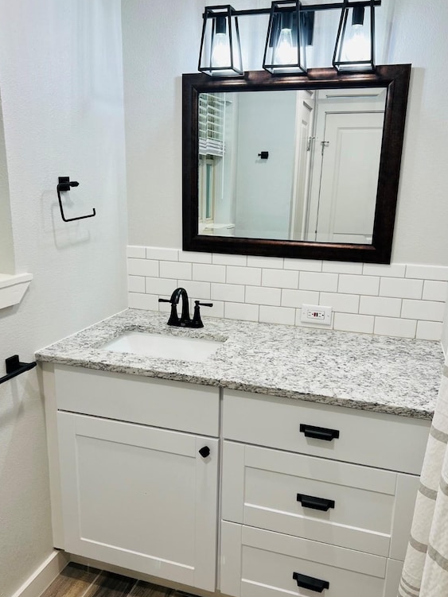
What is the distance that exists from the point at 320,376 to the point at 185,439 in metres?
0.48

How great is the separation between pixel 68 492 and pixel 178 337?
699 millimetres

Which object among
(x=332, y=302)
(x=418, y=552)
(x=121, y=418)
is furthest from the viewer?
(x=332, y=302)

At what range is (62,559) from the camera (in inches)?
73.2

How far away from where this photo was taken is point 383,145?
1.81m

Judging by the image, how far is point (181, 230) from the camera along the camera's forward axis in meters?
2.12

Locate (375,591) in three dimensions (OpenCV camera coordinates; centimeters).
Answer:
(46, 89, 148)

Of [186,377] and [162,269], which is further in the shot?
[162,269]

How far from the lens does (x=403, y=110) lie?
1.77 m

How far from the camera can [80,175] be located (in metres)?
1.81

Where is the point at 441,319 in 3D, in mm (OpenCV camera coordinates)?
(827, 79, 1874)

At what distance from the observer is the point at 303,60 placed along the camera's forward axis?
1805mm

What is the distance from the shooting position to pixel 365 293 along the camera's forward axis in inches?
76.2

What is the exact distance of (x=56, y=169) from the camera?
1671 mm

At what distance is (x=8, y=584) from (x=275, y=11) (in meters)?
2.15

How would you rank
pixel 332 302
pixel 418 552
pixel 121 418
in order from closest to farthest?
pixel 418 552 < pixel 121 418 < pixel 332 302

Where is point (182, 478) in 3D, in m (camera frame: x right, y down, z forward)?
(-0.14, 0.60, 1.61)

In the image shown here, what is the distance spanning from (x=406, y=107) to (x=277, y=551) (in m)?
1.58

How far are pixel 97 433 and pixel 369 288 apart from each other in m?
1.15

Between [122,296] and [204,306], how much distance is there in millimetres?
380

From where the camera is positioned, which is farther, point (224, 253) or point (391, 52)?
point (224, 253)

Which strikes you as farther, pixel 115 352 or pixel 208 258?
pixel 208 258

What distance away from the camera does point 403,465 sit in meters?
1.39
